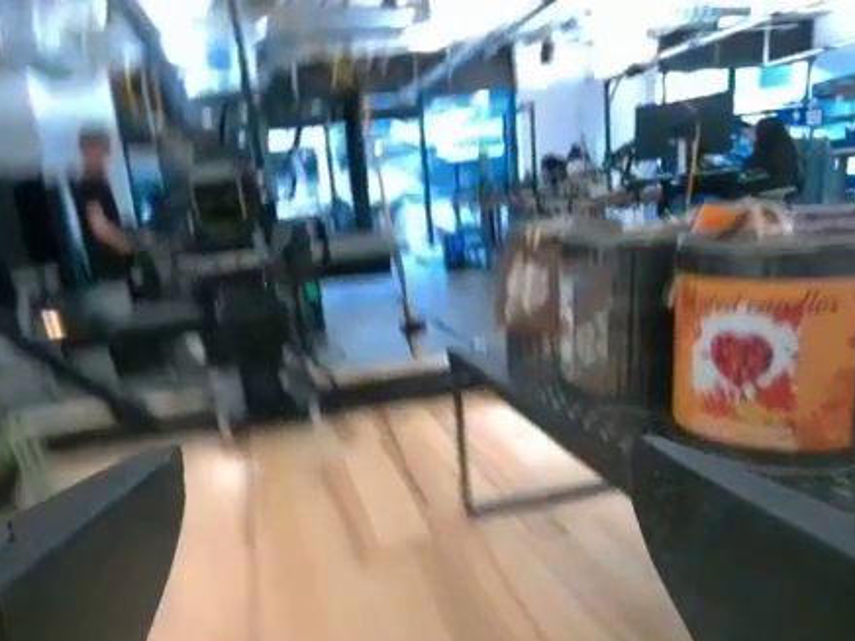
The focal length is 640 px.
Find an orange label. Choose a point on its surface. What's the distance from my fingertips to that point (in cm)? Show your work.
Where the fingertips would meet: pixel (415, 464), depth ≈ 10.9 cm
Orange label: pixel (765, 340), depth ≈ 23.7 cm
Ahead = object depth − fingertip depth = 23.7 − 10.9 = 12.8 cm
Right of the fingertips ≈ 14.4 cm
Down from the fingertips ≈ -2.5 cm
Distance = √(ahead² + right² + down²) = √(12.8² + 14.4² + (-2.5)²) = 19.4 cm
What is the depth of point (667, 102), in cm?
424.5
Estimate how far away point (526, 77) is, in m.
4.34
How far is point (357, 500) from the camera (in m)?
0.56
